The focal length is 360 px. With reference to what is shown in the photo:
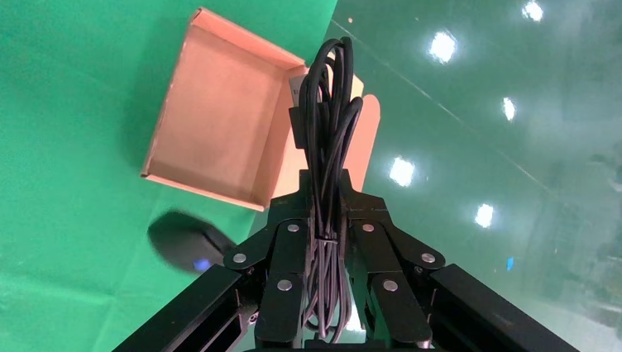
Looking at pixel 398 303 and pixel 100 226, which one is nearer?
pixel 398 303

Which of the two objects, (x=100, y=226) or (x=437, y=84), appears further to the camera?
(x=437, y=84)

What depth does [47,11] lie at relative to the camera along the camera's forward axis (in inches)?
15.84

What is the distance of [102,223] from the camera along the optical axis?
45.2 cm

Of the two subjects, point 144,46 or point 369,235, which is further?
point 144,46

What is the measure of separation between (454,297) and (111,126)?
0.467m

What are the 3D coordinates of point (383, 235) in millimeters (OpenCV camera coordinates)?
(22, 18, 110)

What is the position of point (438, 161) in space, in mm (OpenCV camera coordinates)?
(507, -57, 1440)

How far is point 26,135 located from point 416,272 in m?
0.470

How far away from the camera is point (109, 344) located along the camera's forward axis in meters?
0.463

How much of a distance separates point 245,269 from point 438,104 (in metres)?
1.462

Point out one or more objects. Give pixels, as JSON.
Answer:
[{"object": "coiled thin wire", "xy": [327, 126]}]

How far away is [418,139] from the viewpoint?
137.6 centimetres

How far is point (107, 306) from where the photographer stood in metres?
0.459

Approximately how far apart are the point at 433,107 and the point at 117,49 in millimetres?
1212

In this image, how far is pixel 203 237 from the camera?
1.713ft

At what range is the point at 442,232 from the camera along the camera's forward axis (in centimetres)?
146.9

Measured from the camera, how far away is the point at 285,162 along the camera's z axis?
52.2 centimetres
